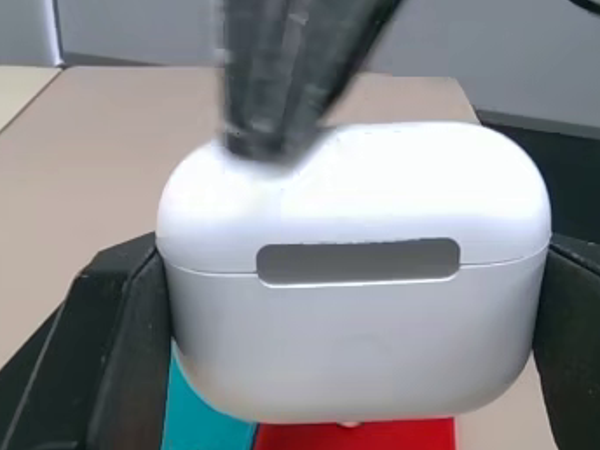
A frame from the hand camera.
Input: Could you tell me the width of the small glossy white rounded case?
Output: 0.047 m
